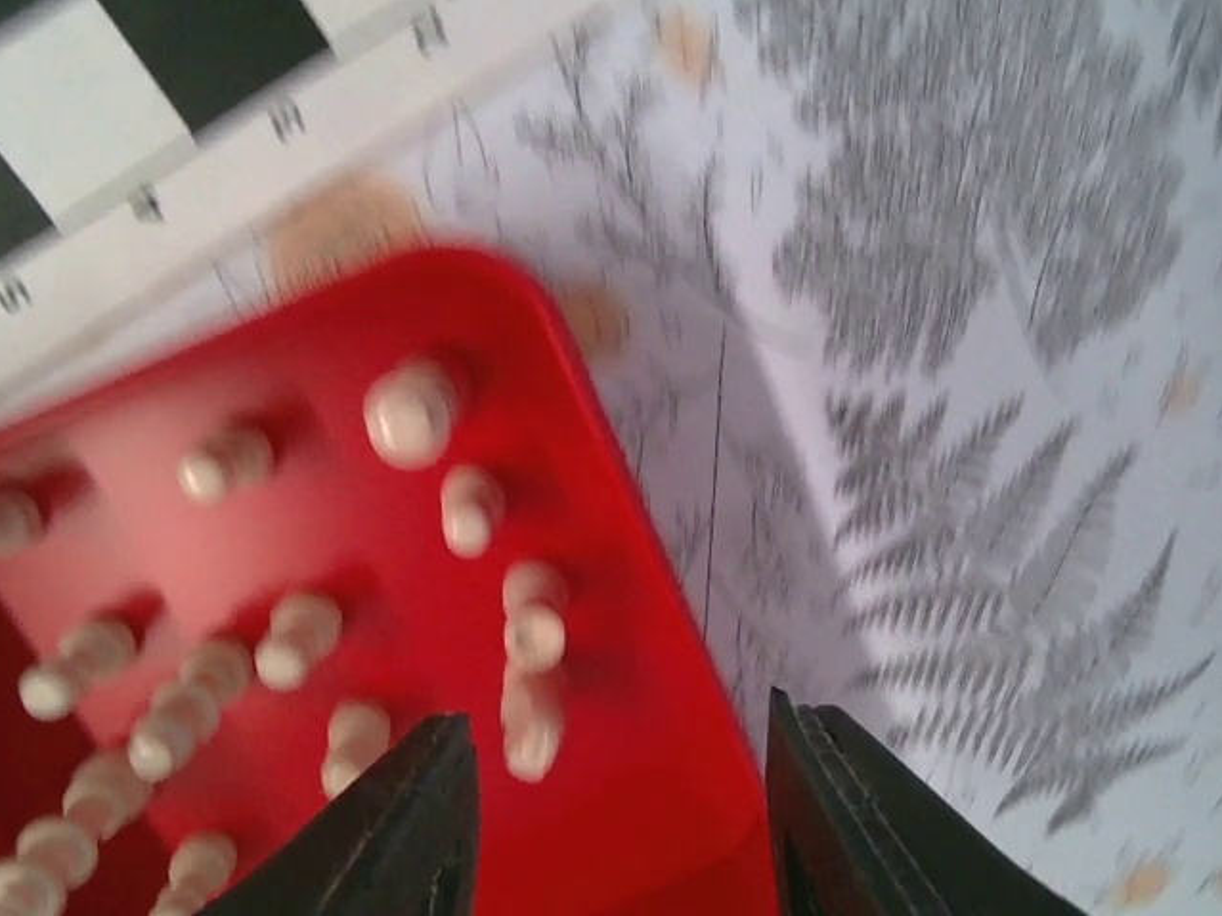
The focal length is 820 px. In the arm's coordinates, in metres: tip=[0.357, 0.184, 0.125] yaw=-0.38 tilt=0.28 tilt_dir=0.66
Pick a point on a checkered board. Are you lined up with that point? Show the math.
Checkered board: at (60, 140)
Where the gripper would land: (580, 507)
Gap right in the picture ≈ -0.112 m
Gap up in the picture ≈ 0.089 m
Picture right, in the arm's axes = (cos(yaw), sin(yaw)) = (cos(-0.38), sin(-0.38)) = (0.929, -0.371)
Picture up, in the arm's axes = (-sin(yaw), cos(yaw)) = (0.371, 0.929)
Move = gap right * picture right + gap up * picture up = -0.112 * (0.929, -0.371) + 0.089 * (0.371, 0.929) = (-0.071, 0.124) m
Goal = tip + move = (0.357, 0.184) + (-0.071, 0.124) = (0.286, 0.308) m
Distance to move = sqrt((-0.071)^2 + 0.124^2) = 0.143 m
Lined up (within 0.02 m)? 0.143 >= 0.02, so no
